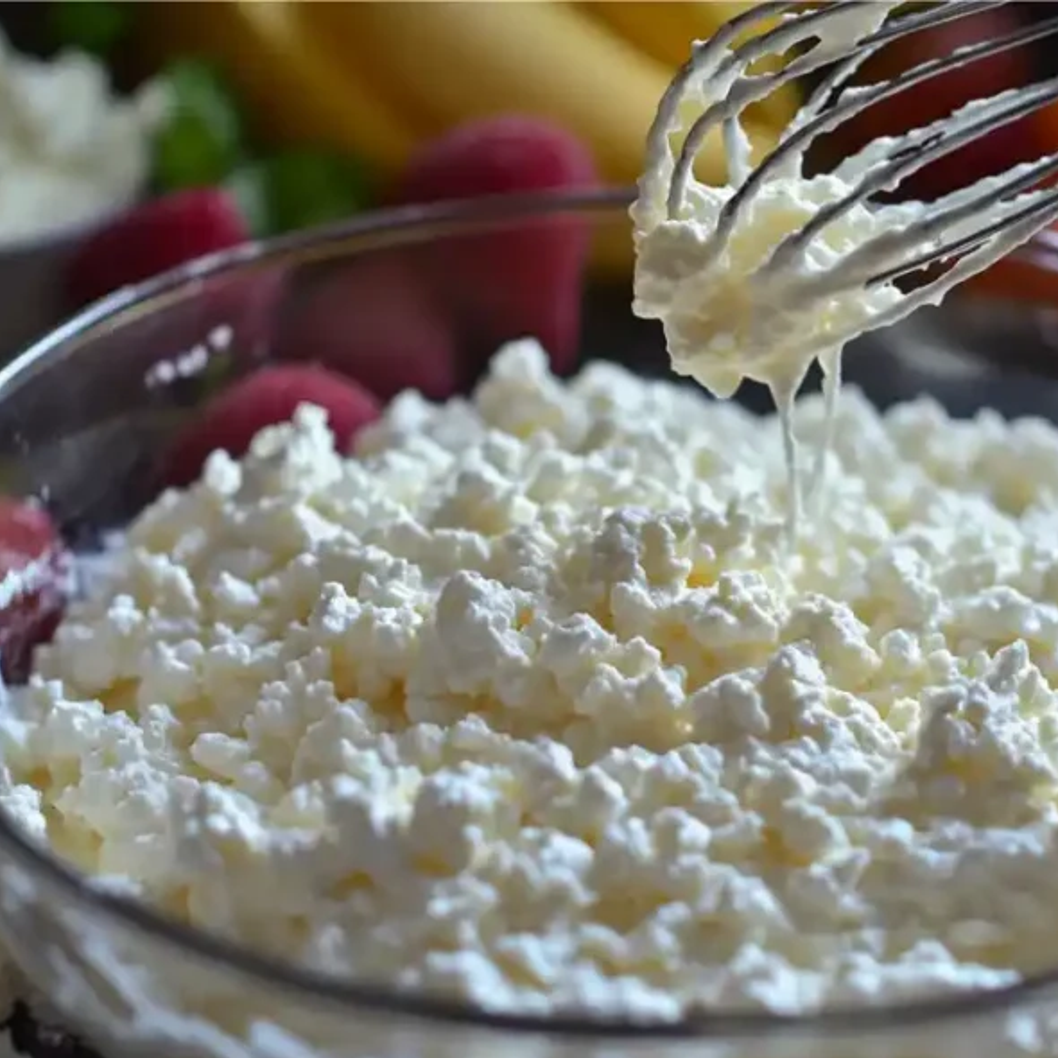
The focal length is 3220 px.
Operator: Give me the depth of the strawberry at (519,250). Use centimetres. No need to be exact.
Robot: ~59 centimetres
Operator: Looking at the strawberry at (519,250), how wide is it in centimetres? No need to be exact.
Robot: ~3 centimetres
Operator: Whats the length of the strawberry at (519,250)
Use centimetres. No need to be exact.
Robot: ~5 centimetres
